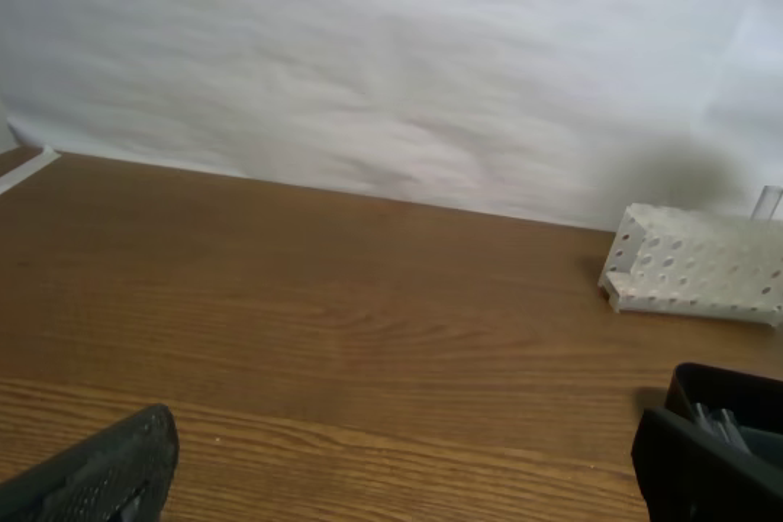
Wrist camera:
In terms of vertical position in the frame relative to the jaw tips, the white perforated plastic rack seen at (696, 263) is further up.
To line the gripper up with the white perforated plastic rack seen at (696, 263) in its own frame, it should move 26.6 centimetres right and 12.0 centimetres down.
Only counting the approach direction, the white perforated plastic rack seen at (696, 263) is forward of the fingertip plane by 32.8 centimetres.
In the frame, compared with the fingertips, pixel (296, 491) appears lower.
